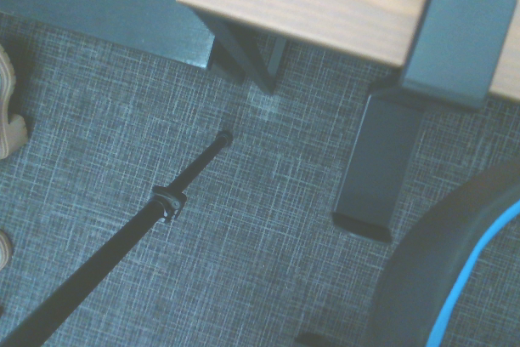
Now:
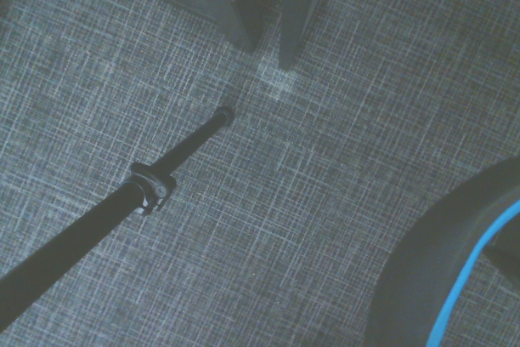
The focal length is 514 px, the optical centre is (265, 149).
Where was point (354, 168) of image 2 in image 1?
[336, 170]
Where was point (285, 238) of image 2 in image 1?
[286, 233]
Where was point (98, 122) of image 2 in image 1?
[124, 154]
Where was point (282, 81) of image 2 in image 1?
[268, 104]
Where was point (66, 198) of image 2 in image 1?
[105, 219]
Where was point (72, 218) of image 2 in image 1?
[111, 234]
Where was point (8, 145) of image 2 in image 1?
[53, 181]
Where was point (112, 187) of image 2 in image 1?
[140, 206]
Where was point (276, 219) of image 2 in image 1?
[277, 219]
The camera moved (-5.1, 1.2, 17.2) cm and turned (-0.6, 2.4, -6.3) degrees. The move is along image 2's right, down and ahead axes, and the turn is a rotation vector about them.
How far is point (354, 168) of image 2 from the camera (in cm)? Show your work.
Match in image 1: (336, 170)
Lens distortion: small
Without the rotation = (336, 170) rotated by (0.6, -2.4, 6.3) degrees = (312, 171)
Parallax in x = 312 − 354 = -42 px
Pixels from centre = 312 − 265 = 47 px
Depth = (focal length × move right − pixels from centre × move ahead) ÷ parallax = (514 × (-5.1) − 47 × 17.2) ÷ (-42) = (-2621.4 − 808.4) ÷ (-42) = -3429.8 ÷ (-42) = 81.7 cm
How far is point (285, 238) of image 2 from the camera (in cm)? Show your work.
Match in image 1: (286, 233)
Lens distortion: small
Without the rotation = (286, 233) rotated by (0.6, -2.4, 6.3) degrees = (255, 228)
Parallax in x = 255 − 285 = -30 px
Pixels from centre = 255 − 265 = -10 px
Depth = (focal length × move right − pixels from centre × move ahead) ÷ parallax = (514 × (-5.1) − (-10) × 17.2) ÷ (-30) = (-2621.4 − (-172)) ÷ (-30) = -2449.4 ÷ (-30) = 81.6 cm
